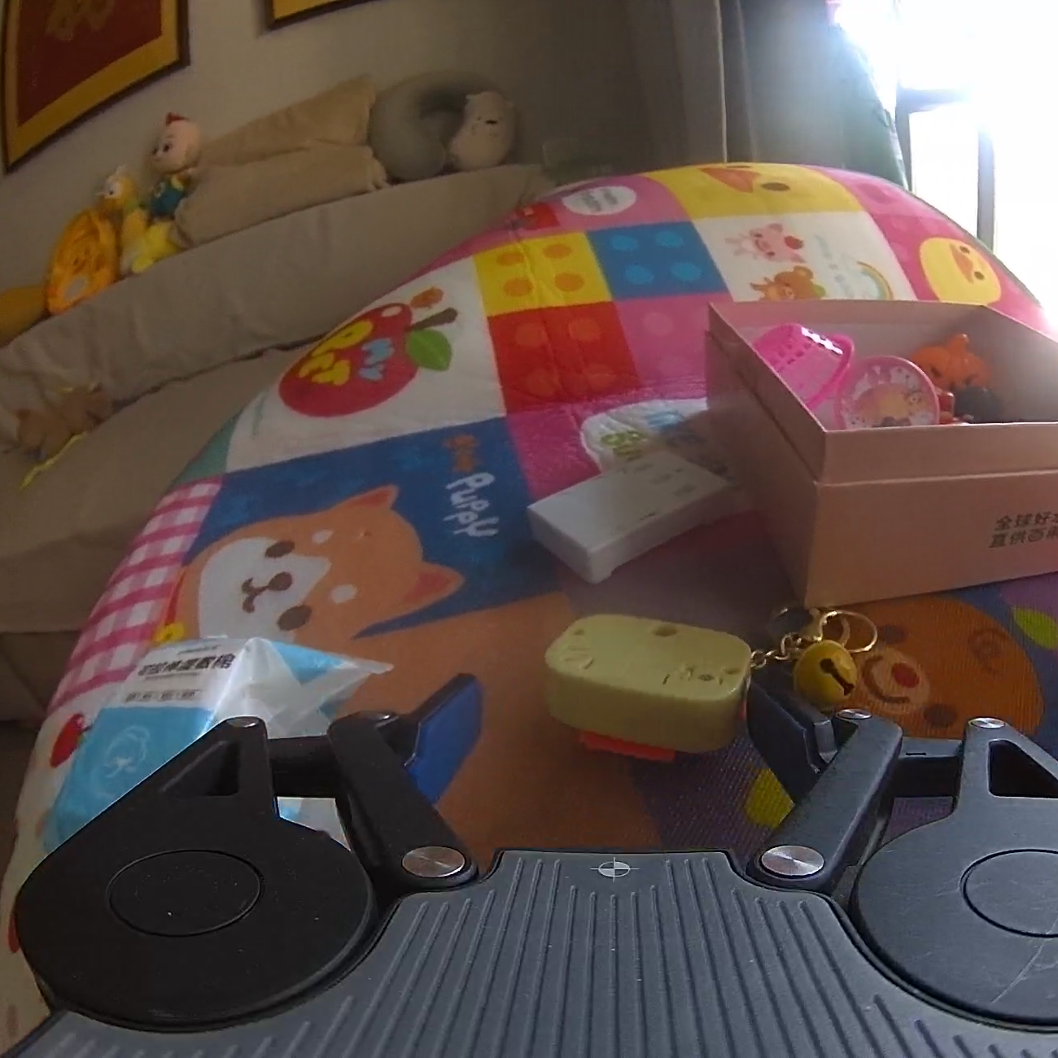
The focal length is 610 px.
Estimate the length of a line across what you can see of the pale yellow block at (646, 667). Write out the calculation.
Actual span ≈ 3.6 cm
Endpoints: (633, 749), (655, 619)
Apparent span = √((655 - 633)² + (749 - 619)²) = 132 px
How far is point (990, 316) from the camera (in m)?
0.325
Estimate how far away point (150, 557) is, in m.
0.283
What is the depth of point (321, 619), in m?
0.236
